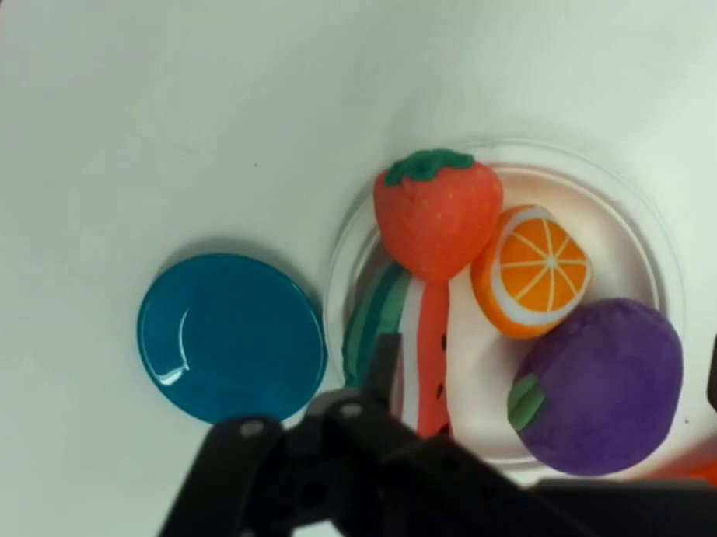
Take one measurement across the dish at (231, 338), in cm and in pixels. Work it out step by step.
Actual span ≈ 9.7 cm
Edge pixels: (138, 343), (322, 332)
Apparent span = √((322 - 138)² + (343 - 332)²) = 184 px
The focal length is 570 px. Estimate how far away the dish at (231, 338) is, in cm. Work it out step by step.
Distance = focal length × actual span / apparent span = 570 × 9.7 / 184 = 30.0 cm
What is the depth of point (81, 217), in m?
0.297
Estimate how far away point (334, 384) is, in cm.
31.2
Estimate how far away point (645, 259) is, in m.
0.282
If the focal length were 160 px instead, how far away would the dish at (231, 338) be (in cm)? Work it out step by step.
Distance = focal length × actual span / apparent span = 160 × 9.7 / 184 = 8.4 cm
